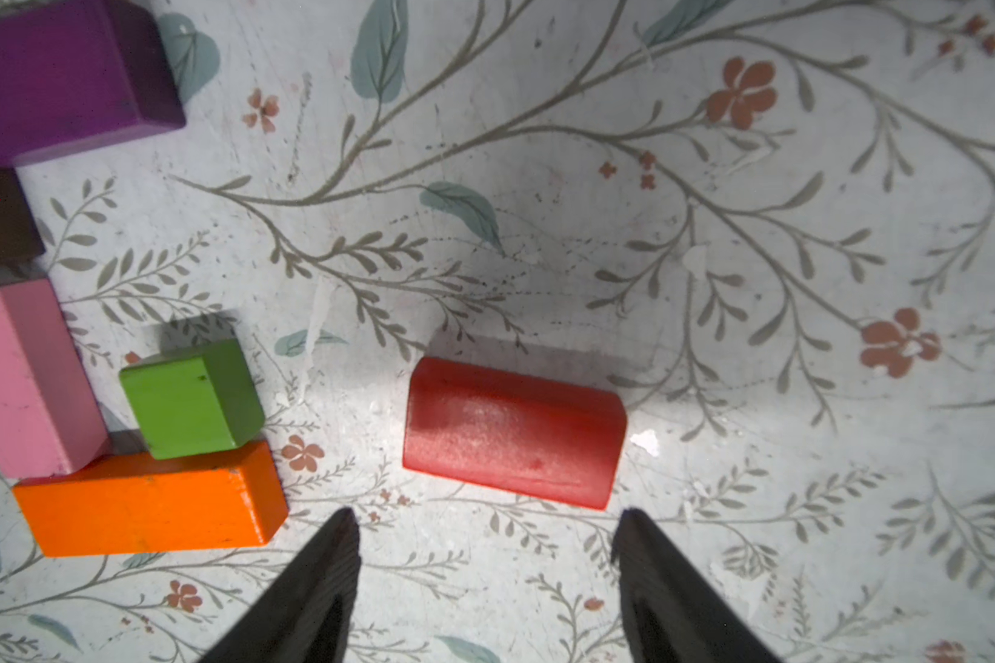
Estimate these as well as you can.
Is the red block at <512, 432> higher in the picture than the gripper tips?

yes

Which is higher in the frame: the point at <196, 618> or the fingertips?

the fingertips

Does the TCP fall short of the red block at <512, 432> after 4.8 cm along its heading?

no

